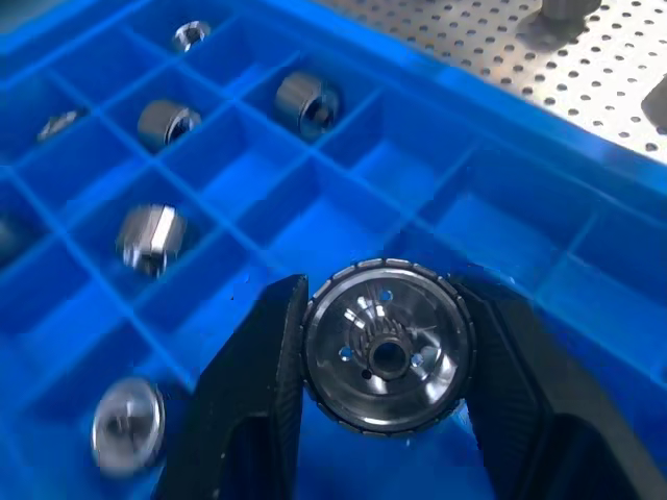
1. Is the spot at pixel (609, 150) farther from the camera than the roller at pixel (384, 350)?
Yes
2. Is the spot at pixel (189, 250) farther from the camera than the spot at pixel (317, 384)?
Yes
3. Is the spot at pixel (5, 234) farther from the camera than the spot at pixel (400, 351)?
Yes
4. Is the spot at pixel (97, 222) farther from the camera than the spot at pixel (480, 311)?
Yes
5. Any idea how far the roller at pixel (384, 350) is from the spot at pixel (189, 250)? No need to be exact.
Around 0.14 m
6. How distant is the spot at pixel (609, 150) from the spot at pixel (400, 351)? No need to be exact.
Around 0.12 m
